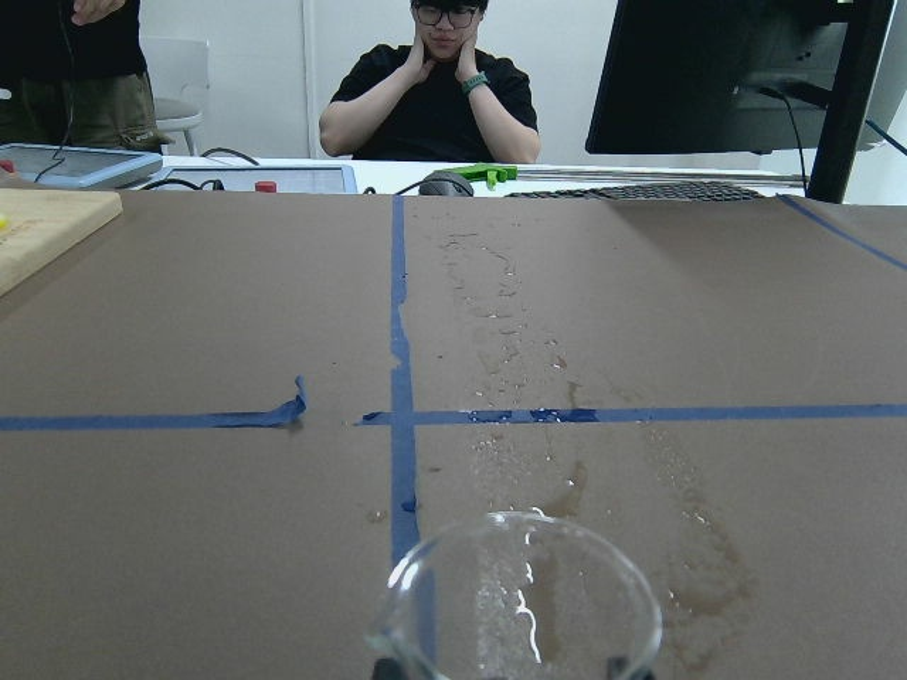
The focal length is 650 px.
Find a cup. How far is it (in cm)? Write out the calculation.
Position in the image: (515, 595)
Opposite edges: (386, 596), (652, 596)
Size in the image = 652 − 386 = 266 px
True size ≈ 8.4 cm
Depth = focal length × true size / size in the image = 650 × 8.4 / 266 = 20.5 cm
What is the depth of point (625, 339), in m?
0.377
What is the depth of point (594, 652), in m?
0.191
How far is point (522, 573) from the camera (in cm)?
21.5
